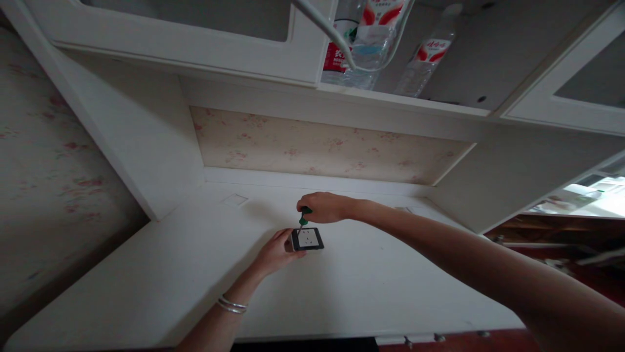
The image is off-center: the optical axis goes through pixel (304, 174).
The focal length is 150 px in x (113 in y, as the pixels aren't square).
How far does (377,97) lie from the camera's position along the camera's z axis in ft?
0.964

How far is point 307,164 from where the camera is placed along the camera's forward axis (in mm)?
708

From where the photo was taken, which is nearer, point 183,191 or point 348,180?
point 183,191

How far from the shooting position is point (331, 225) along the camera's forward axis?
0.505 m

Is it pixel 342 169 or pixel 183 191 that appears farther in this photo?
pixel 342 169

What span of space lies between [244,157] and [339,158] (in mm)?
428

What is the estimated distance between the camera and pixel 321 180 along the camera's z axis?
75.0 cm

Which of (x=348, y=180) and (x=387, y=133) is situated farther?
(x=348, y=180)

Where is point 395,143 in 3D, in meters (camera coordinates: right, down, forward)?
(0.404, -0.184, 0.668)

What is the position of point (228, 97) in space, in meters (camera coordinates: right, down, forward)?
(-0.250, -0.337, 0.498)

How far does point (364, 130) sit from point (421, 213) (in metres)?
0.611

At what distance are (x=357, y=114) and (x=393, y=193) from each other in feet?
1.827

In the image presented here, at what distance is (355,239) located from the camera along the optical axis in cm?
48.0

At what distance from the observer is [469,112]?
1.034 ft

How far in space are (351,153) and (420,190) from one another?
0.507 metres

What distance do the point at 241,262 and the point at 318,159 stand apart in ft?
1.771

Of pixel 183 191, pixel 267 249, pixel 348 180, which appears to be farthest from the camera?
pixel 348 180

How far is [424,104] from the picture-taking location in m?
0.310

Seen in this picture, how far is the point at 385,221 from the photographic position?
219 mm

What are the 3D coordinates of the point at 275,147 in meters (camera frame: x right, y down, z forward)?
(-0.123, -0.156, 0.645)

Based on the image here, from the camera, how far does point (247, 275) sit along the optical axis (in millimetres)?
321

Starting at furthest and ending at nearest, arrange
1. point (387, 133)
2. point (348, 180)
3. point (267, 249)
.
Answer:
1. point (348, 180)
2. point (387, 133)
3. point (267, 249)

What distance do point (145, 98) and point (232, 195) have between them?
46.7cm
